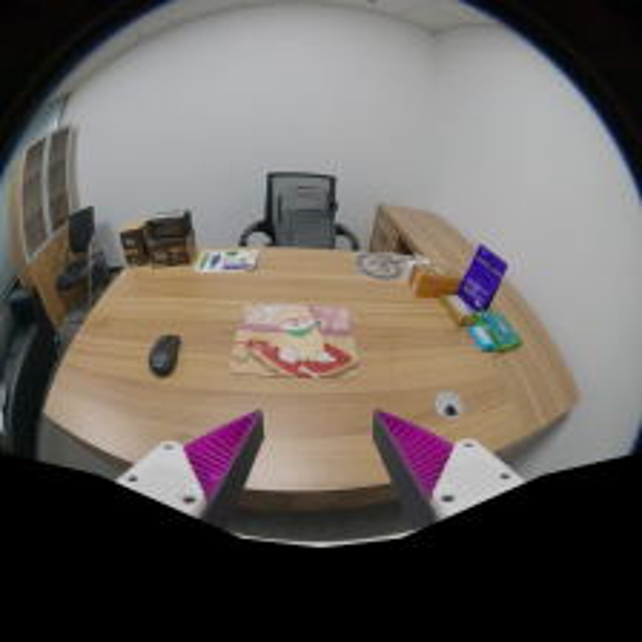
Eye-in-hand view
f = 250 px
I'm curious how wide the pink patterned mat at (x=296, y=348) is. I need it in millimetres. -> About 254 mm across.
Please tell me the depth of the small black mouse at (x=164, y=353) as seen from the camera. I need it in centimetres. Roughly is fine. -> It's 42 cm away.
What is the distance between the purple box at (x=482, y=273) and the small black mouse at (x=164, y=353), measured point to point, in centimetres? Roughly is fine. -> Roughly 86 cm in a straight line.
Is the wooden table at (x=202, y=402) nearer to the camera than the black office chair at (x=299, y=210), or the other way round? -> the wooden table
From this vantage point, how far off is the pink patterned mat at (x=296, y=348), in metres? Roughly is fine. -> The camera is 0.52 m from the pink patterned mat at (x=296, y=348).
